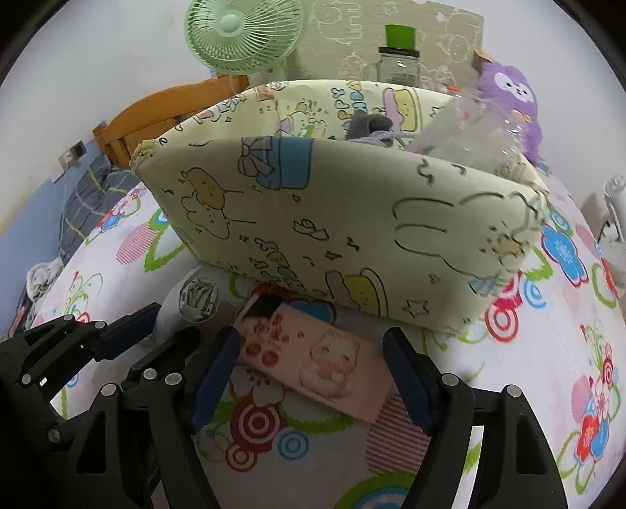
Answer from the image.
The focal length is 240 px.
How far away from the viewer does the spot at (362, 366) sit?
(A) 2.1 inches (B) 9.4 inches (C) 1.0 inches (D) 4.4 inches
D
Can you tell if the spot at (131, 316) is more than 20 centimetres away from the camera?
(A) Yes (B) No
B
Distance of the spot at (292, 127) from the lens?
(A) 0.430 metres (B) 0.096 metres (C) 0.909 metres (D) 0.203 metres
D
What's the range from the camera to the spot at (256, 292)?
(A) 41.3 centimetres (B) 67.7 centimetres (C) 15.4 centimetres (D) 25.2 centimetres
C
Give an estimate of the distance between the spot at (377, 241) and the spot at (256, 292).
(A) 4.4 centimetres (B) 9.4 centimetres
B
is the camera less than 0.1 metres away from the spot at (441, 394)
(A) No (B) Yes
B
